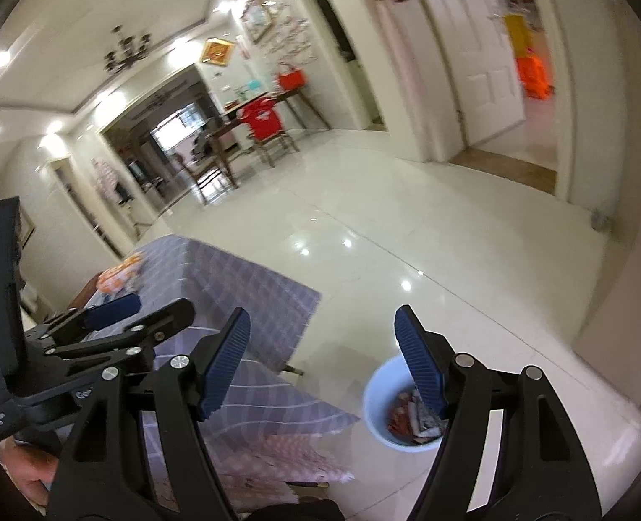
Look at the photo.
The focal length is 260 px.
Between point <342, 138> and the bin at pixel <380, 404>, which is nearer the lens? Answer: bin at pixel <380, 404>
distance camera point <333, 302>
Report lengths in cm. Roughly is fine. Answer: 109
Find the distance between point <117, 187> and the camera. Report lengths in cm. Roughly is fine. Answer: 318
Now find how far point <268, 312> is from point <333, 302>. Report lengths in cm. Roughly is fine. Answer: 61
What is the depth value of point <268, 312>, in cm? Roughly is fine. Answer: 51
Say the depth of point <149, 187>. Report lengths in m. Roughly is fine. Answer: 4.09
